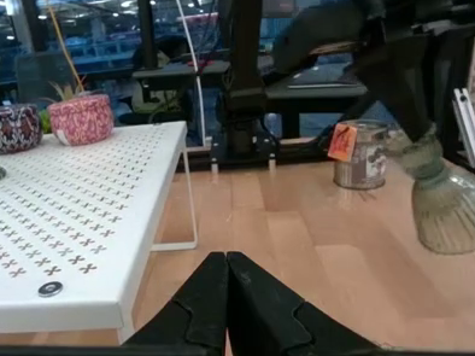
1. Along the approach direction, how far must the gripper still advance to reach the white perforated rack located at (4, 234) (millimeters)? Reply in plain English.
106 mm.
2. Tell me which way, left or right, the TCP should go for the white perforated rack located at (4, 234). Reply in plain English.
It's left for the white perforated rack located at (4, 234).
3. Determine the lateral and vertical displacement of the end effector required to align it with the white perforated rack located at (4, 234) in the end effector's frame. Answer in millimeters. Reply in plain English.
The sideways and vertical offset from the gripper's axis to the white perforated rack located at (4, 234) is 115 mm to the left and 39 mm down.
